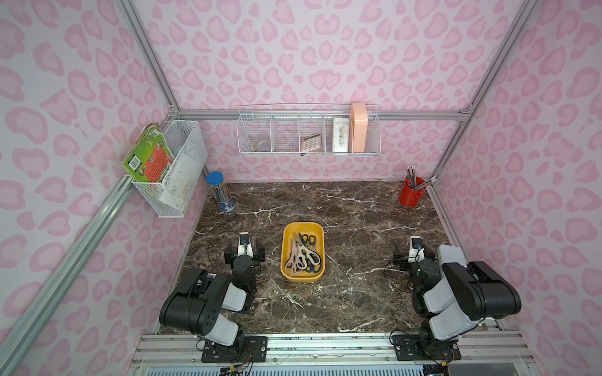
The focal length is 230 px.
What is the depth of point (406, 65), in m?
0.855
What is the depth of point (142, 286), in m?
0.799
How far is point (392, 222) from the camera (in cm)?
106.7
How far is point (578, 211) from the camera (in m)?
0.612
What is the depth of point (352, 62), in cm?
84.7
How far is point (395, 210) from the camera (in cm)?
110.8
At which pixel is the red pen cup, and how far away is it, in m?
(409, 195), 1.107 m
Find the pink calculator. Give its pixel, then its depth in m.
(311, 143), 0.960 m
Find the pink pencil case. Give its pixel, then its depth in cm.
(359, 110), 83.6 cm
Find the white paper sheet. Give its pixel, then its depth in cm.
(179, 187), 83.9 cm
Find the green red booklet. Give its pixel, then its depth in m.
(149, 157), 0.730 m
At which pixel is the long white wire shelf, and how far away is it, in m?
(279, 130), 1.020 m
